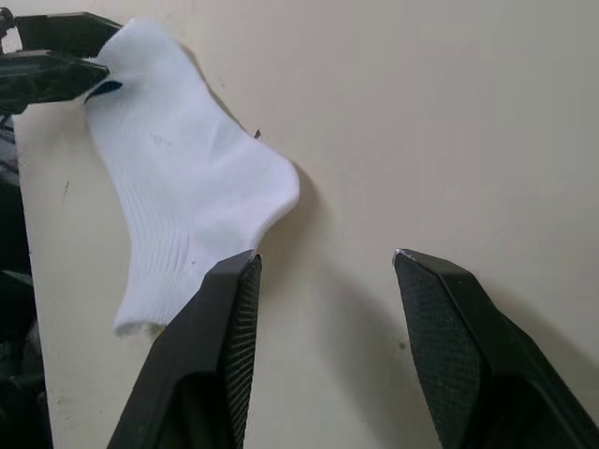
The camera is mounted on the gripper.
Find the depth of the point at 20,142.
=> About 310 mm.
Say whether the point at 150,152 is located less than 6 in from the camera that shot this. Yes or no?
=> No.
